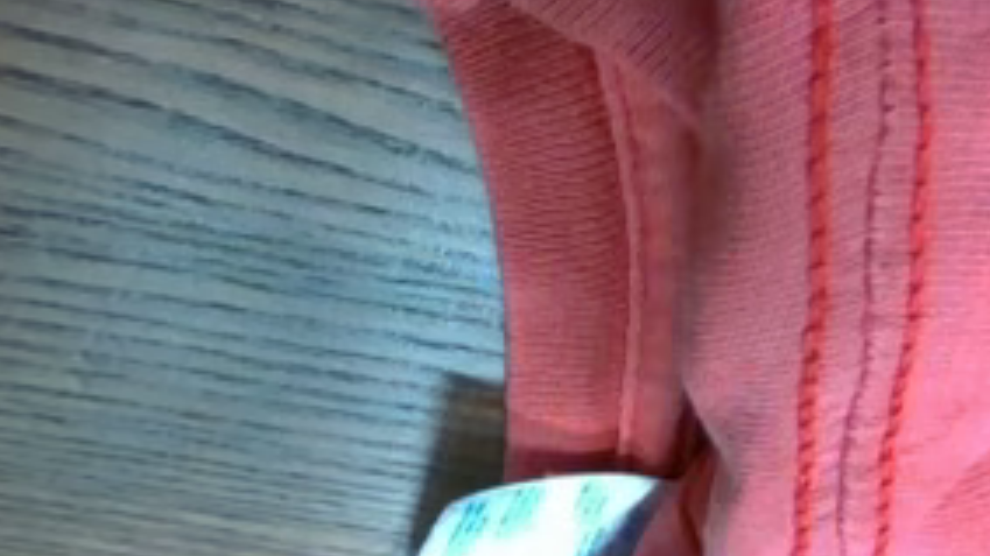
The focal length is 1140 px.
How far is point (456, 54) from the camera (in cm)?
11.3
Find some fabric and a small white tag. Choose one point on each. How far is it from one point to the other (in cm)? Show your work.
Fabric: pixel (988, 103), depth: about 8.9 cm
Small white tag: pixel (526, 536), depth: about 15.6 cm
Difference across the image: about 4.9 cm
Depth difference = 15.6 - 8.9 = 6.7 cm
Total distance = sqrt(difference across the image^2 + depth difference^2) = sqrt(4.9^2 + 6.7^2) = 8.3 cm
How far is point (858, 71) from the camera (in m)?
0.09
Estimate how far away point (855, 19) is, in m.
0.09
